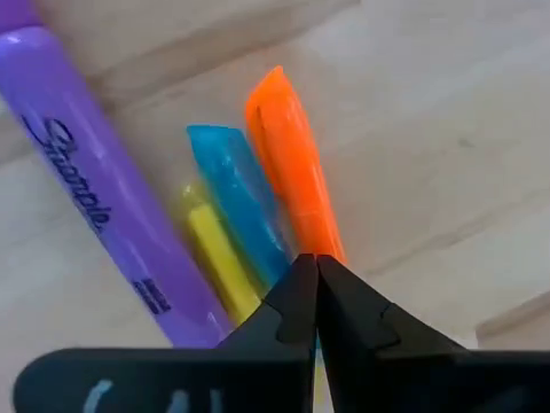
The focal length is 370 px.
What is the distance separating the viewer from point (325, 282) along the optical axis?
85 mm

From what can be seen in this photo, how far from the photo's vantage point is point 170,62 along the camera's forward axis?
0.095 m

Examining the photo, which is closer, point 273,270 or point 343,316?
point 343,316

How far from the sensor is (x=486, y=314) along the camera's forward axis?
13.7cm

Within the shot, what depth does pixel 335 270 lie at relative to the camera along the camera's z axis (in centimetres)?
9.3

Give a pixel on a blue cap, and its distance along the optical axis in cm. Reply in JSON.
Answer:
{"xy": [230, 189], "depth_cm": 10.0}

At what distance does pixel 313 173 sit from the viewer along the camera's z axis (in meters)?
0.102

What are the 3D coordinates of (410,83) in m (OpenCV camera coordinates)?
(0.039, -0.035, 0.104)

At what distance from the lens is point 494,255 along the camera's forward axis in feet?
0.420

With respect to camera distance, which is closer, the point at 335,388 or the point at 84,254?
the point at 335,388

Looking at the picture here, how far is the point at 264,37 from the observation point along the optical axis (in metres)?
0.096

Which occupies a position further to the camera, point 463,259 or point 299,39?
point 463,259

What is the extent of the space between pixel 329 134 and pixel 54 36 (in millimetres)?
73

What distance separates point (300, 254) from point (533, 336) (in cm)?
11.0

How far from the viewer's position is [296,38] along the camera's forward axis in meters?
0.097

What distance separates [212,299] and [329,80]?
6.9cm

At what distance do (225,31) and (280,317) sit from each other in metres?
0.071

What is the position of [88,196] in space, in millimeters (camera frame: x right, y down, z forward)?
(-44, -2, 89)
